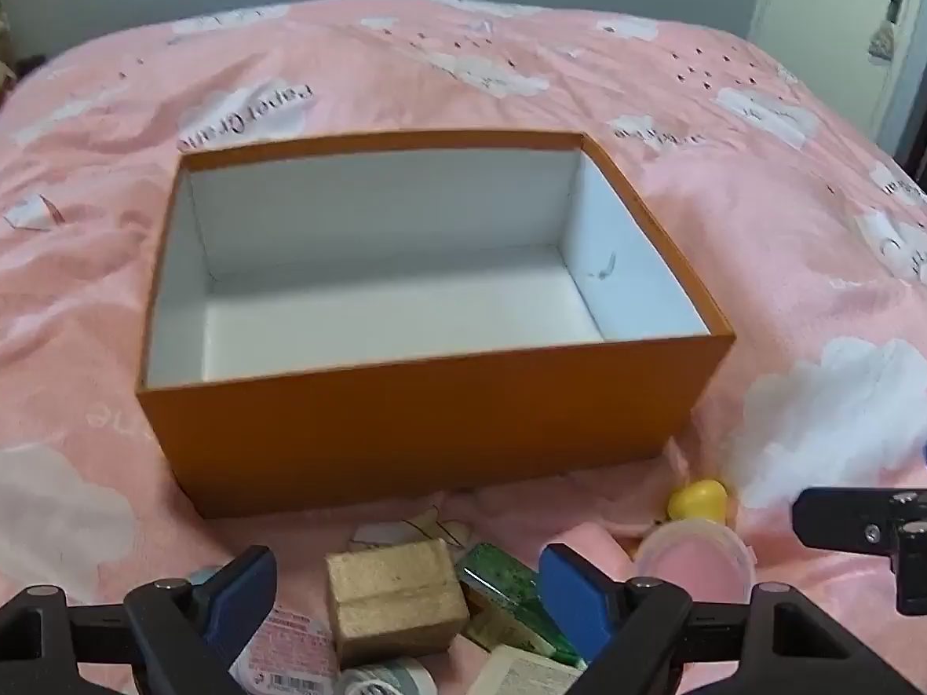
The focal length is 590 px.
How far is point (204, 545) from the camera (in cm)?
28.1
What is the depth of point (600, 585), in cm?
10.5
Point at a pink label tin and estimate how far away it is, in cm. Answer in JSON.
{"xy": [287, 658], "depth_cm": 25.9}
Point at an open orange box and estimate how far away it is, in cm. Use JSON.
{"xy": [436, 426], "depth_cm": 28.3}
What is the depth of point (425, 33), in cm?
84.4
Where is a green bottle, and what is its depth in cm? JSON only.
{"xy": [514, 598], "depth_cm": 27.9}
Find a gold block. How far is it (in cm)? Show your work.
Position in the image: (393, 602)
Edge pixels: (329, 612), (462, 590)
Size in the image = sqrt((462 - 329)^2 + (612 - 590)^2) = 135 px
Real size: about 6.2 cm
Depth = focal length * real size / size in the image = 590 * 6.2 / 135 = 27.1 cm
